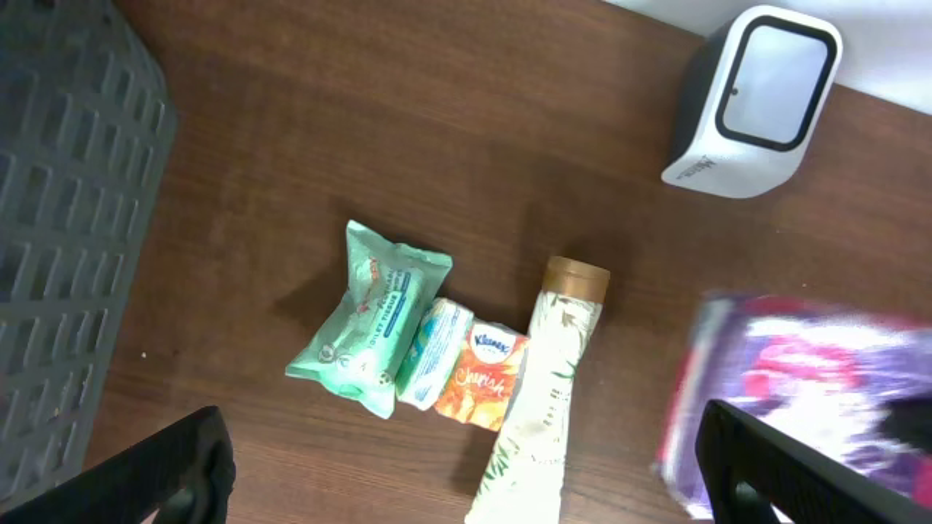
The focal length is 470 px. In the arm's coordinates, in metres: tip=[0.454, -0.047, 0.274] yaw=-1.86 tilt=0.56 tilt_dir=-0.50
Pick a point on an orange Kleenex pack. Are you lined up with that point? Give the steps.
Orange Kleenex pack: pixel (474, 401)
Spot straight below the gripper: (421, 342)
Error right in the image ≈ 0.039 m
Error up in the image ≈ -0.043 m
Image right, in the arm's axes = (cos(yaw), sin(yaw)) = (cos(-1.86), sin(-1.86)) = (-0.285, -0.958)
Image up, in the arm's axes = (-sin(yaw), cos(yaw)) = (0.958, -0.285)
Move = error right × image right + error up × image up = 0.039 × (-0.285, -0.958) + (-0.043) × (0.958, -0.285) = (-0.052, -0.025) m
Target = tip + move = (0.454, -0.047) + (-0.052, -0.025) = (0.402, -0.072) m
Length of the move = √((-0.052)² + (-0.025)²) = 0.058 m
Lined up (within 0.02 m)? 0.058 ≥ 0.02, so no
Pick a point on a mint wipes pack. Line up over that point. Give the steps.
Mint wipes pack: pixel (351, 358)
Spot straight below the gripper: (421, 342)
Error right in the image ≈ -0.047 m
Error up in the image ≈ -0.010 m
Image right, in the arm's axes = (cos(yaw), sin(yaw)) = (cos(-1.86), sin(-1.86)) = (-0.285, -0.958)
Image up, in the arm's axes = (-sin(yaw), cos(yaw)) = (0.958, -0.285)
Move = error right × image right + error up × image up = -0.047 × (-0.285, -0.958) + (-0.010) × (0.958, -0.285) = (0.004, 0.048) m
Target = tip + move = (0.454, -0.047) + (0.004, 0.048) = (0.458, 0.001) m
Length of the move = √(0.004² + 0.048²) = 0.048 m
Lined up before the move (within 0.02 m)? 0.048 ≥ 0.02, so no
